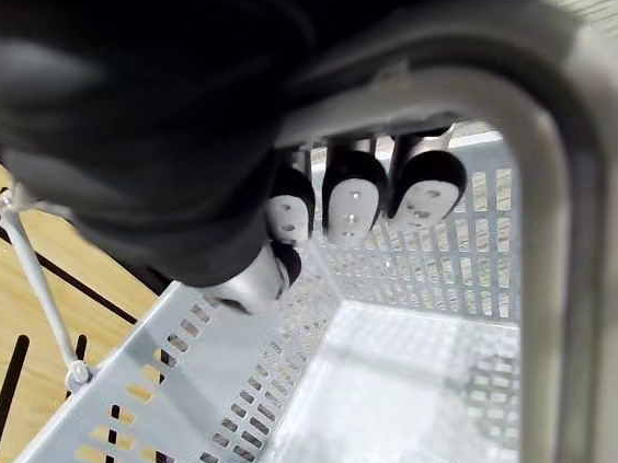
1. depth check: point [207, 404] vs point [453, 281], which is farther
Point [453, 281].
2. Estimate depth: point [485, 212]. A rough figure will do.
Around 9 inches.
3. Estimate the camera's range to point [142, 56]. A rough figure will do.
Around 2 inches.
